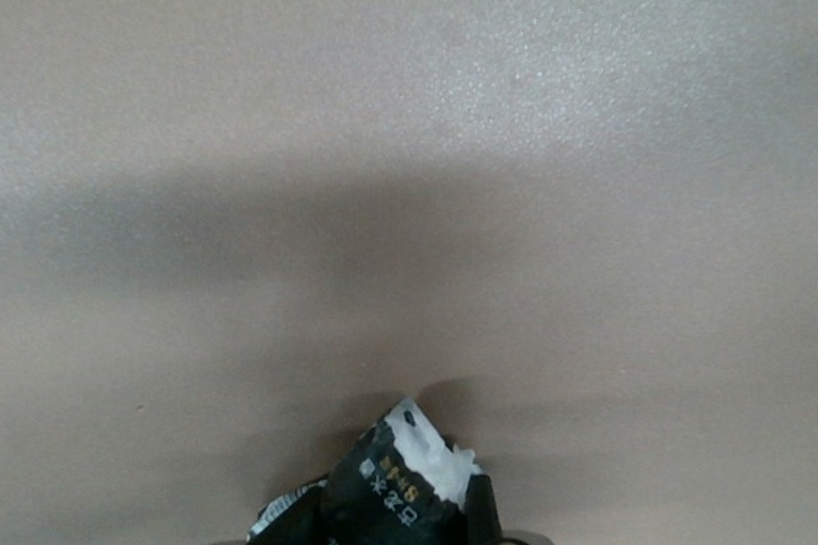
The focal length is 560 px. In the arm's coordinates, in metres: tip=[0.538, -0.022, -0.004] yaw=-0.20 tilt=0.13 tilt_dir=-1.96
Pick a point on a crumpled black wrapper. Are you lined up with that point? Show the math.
Crumpled black wrapper: pixel (400, 532)
Going straight down, the gripper lands at: (395, 506)
Gap right in the image ≈ 0.004 m
Gap up in the image ≈ 0.015 m, ignoring height (the point only appears below the landing spot because of the viewpoint)
Image right, in the arm's axes = (cos(yaw), sin(yaw)) = (cos(-0.20), sin(-0.20)) = (0.980, -0.199)
Image up, in the arm's axes = (-sin(yaw), cos(yaw)) = (0.199, 0.980)
Move = gap right × image right + gap up × image up = 0.004 × (0.980, -0.199) + 0.015 × (0.199, 0.980) = (0.007, 0.014) m
New position = tip + move = (0.538, -0.022) + (0.007, 0.014) = (0.545, -0.008) m
Length of the move = √(0.007² + 0.014²) = 0.016 m
Lined up (within 0.02 m)? 0.016 < 0.02, so yes
